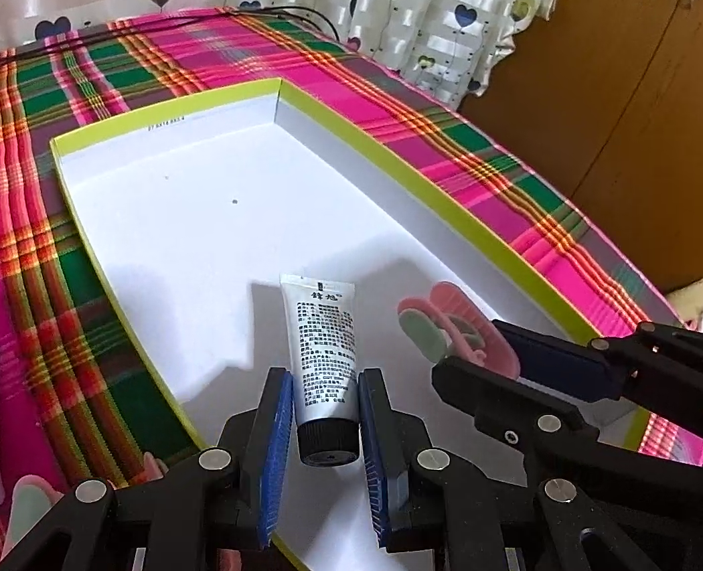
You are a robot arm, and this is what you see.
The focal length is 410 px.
> distance camera point x=86, y=146
A rough figure will do.
17 centimeters
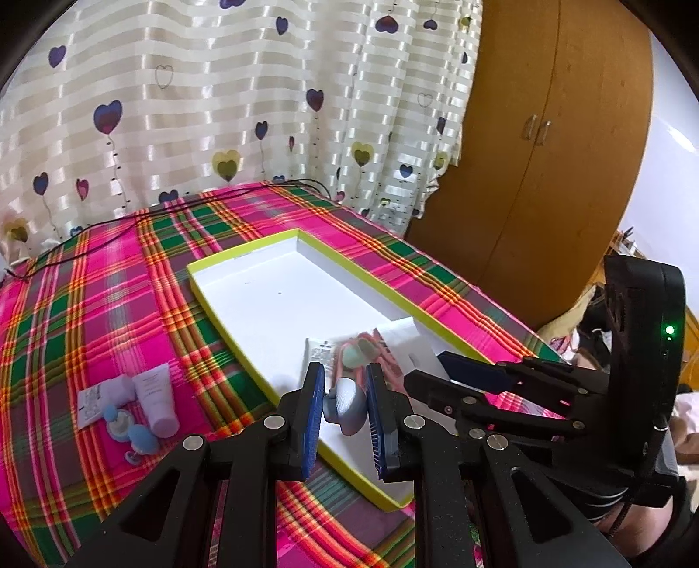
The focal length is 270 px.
> distance camera point x=517, y=371
A rough figure will do.
15 centimeters
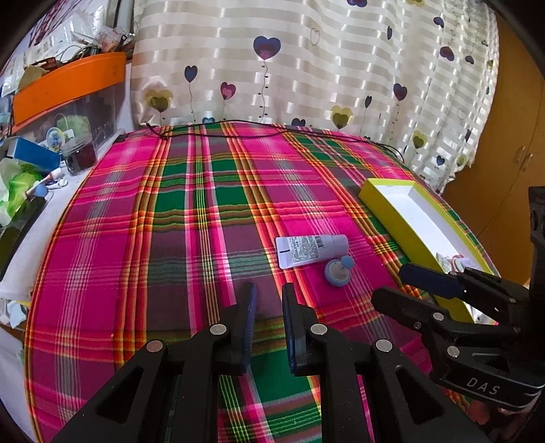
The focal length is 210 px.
> distance camera point x=111, y=336
A rough figure will do.
12 centimeters
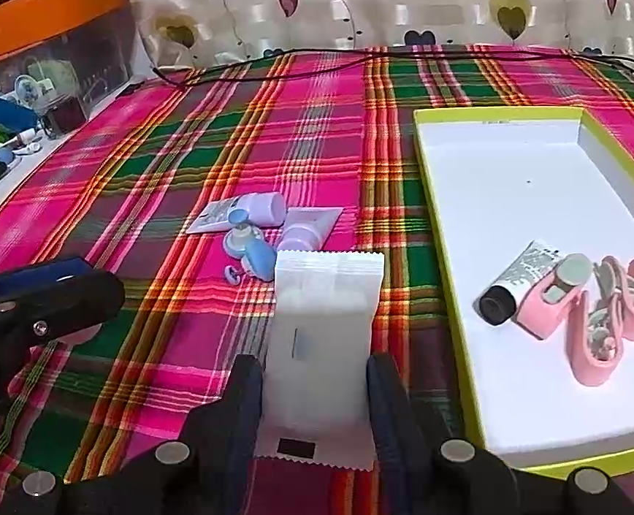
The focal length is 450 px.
> distance camera point x=500, y=271
A rough figure will do.
24 centimeters
